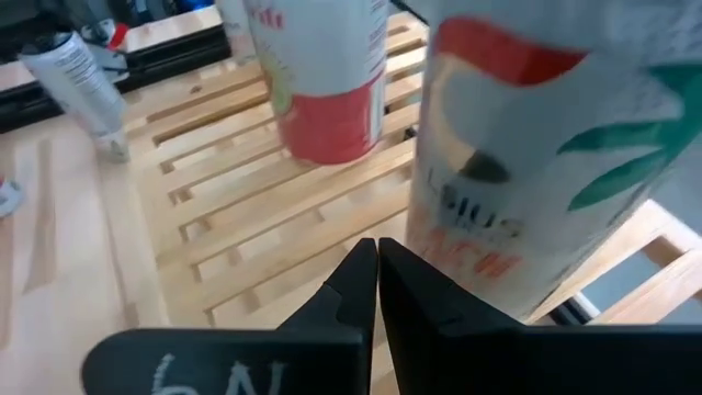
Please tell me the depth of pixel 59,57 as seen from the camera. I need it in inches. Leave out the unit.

13.5

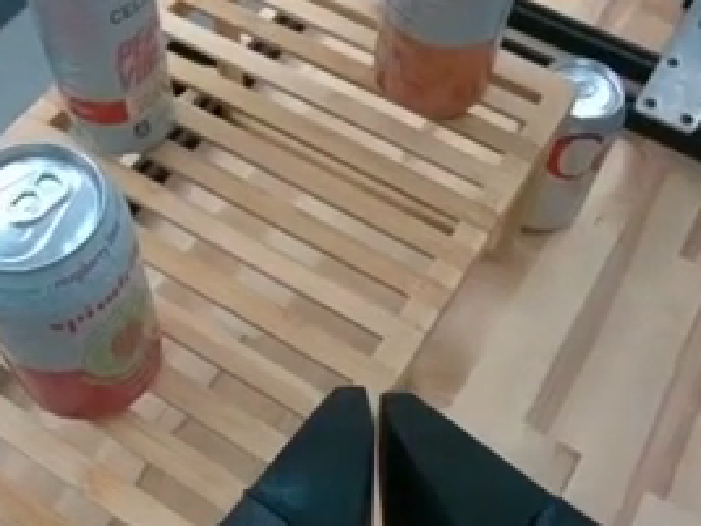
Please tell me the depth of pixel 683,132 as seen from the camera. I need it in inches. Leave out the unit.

26.9

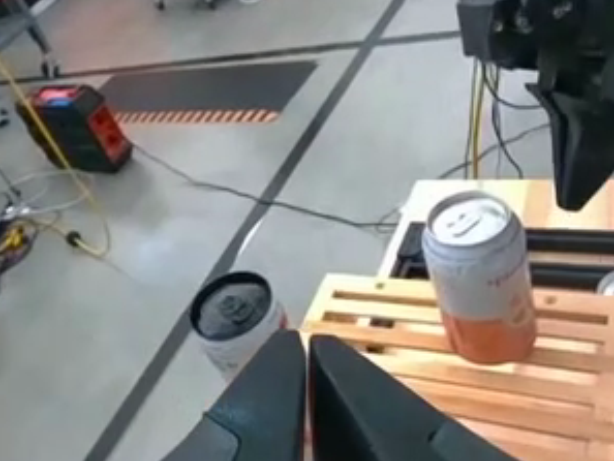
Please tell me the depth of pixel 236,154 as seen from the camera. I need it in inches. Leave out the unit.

113.6

